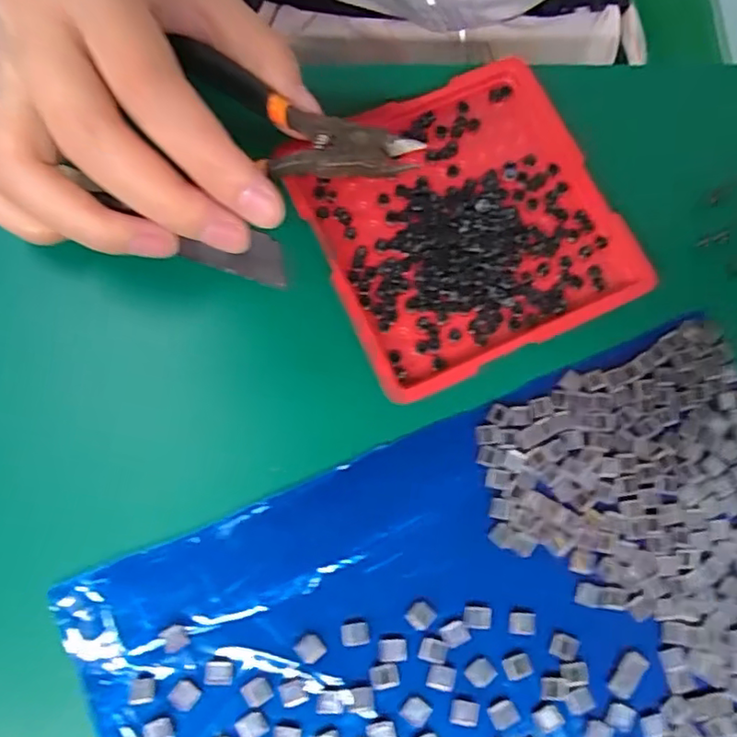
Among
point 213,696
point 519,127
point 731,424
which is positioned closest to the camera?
point 213,696

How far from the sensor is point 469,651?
180 mm

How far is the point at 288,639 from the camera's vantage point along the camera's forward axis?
177mm

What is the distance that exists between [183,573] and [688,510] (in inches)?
6.23

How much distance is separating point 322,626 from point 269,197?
12.5 centimetres

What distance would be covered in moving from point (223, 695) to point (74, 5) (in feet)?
0.63

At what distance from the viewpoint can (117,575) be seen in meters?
0.18

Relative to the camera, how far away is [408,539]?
186mm

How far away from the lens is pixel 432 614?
18.0 centimetres

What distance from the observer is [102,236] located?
17.1 centimetres

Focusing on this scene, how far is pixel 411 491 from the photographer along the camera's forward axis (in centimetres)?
19.0

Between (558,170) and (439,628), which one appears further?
(558,170)

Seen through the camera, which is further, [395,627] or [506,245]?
[506,245]

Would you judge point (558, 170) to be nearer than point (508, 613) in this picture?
No

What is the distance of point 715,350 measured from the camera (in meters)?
0.21

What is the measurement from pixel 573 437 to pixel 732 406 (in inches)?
2.20

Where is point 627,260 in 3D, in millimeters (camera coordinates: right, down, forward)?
(90, -37, 208)

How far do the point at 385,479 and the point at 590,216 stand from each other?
11.8 cm

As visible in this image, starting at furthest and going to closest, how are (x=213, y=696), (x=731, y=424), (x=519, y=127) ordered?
(x=519, y=127) > (x=731, y=424) > (x=213, y=696)

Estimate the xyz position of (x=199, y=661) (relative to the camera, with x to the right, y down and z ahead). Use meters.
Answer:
(-0.049, 0.085, 0.175)

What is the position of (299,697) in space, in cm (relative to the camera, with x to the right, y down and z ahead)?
(-2.0, 9.5, 17.4)

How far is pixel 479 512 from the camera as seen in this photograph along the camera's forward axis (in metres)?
0.19

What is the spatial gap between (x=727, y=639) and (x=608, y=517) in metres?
0.05
